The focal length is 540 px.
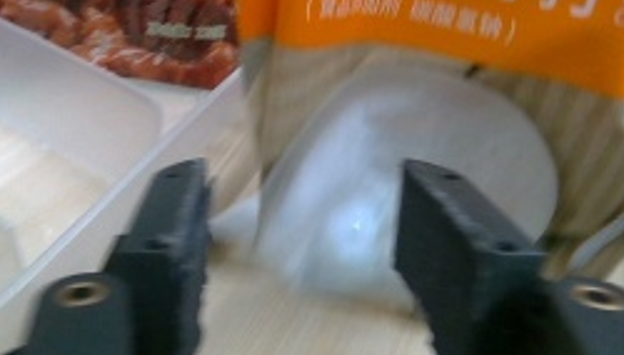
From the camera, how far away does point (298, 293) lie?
23.9 cm

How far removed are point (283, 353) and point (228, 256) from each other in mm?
50

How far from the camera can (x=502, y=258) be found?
0.079 meters

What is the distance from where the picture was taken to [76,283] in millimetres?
70

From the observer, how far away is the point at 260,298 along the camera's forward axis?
23.2cm

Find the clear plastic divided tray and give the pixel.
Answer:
[13, 108]

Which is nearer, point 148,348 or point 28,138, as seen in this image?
point 148,348

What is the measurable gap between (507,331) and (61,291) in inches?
2.49

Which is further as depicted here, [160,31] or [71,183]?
[160,31]

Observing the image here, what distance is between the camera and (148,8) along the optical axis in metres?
0.265

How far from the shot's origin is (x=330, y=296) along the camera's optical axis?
242 mm

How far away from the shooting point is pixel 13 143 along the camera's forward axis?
255 mm

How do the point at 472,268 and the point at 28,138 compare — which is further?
the point at 28,138

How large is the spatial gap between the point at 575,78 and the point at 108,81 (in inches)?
6.57

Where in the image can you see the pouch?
(353, 181)

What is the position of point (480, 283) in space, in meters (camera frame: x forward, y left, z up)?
(0.080, -0.024, -0.015)

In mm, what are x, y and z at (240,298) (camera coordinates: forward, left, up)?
(230, 31, -52)

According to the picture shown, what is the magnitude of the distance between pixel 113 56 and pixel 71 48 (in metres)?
0.022

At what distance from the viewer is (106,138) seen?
0.240 m
